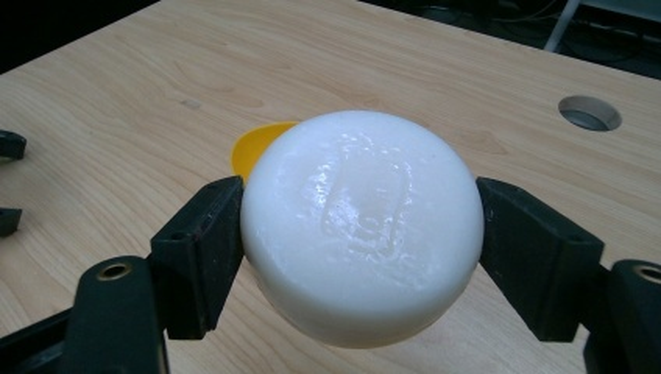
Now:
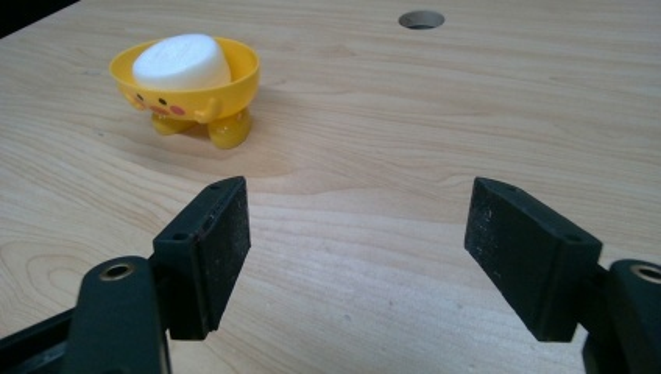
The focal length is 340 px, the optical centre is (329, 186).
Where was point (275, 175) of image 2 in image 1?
[418, 340]
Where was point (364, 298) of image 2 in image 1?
out of view
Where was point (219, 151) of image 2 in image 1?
hidden
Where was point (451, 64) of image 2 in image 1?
[638, 201]
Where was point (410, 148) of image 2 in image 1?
hidden
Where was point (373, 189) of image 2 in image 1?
out of view
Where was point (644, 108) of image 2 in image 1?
out of view
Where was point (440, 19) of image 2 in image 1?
[612, 115]
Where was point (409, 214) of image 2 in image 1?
out of view
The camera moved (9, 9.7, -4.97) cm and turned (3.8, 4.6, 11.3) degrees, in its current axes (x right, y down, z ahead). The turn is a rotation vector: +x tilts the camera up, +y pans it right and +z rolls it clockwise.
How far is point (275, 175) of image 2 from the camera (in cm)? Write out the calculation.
In image 1: (418, 340)
Lens distortion: small
Corrected for the turn = (418, 340) rotated by (-3.8, -4.6, -11.3) degrees = (423, 346)
Disparity in y = 346 − 175 = 171 px
Pixels from centre = 346 − 186 = 160 px
Depth = (focal length × move down − pixels from centre × move ahead) / disparity = (340 × 9.7 − 160 × (-4.97)) / 171 = (3298 − (-795.2)) / 171 = 4093.2 / 171 = 23.9 cm
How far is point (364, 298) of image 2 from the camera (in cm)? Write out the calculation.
In image 1: out of view, so can't triangulate
Estimated depth ≈ 17.3 cm
